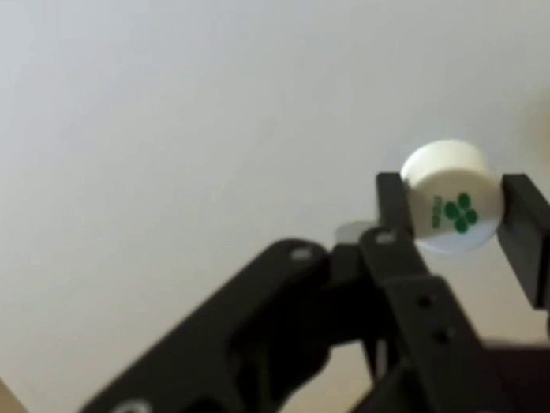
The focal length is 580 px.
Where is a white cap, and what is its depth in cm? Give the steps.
Position in the image: (450, 197)
Edge pixels: (441, 140), (466, 247)
Size in the image = √((466 - 441)² + (247 - 140)²) = 110 px
Actual size ≈ 3.2 cm
Distance from the camera = focal length · actual size / size in the image = 580 · 3.2 / 110 = 16.9 cm
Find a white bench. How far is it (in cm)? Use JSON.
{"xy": [160, 98], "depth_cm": 18.5}
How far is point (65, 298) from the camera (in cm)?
22.2
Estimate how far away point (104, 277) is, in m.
0.22
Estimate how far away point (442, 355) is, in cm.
8.4
